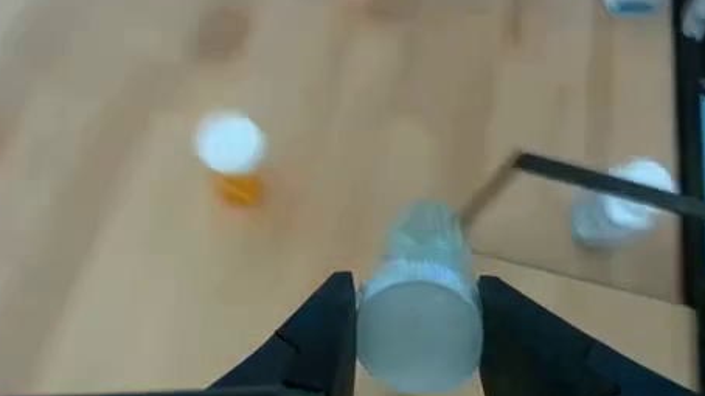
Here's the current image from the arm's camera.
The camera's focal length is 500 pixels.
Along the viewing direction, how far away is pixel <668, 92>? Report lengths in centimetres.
50.3 centimetres

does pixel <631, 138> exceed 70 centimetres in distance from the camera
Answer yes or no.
no

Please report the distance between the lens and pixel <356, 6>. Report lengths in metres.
0.498 metres

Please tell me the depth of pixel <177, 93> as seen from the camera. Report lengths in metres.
0.439 metres

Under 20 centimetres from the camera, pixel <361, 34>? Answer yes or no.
no

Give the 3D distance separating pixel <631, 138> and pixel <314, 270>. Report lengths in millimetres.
331 millimetres

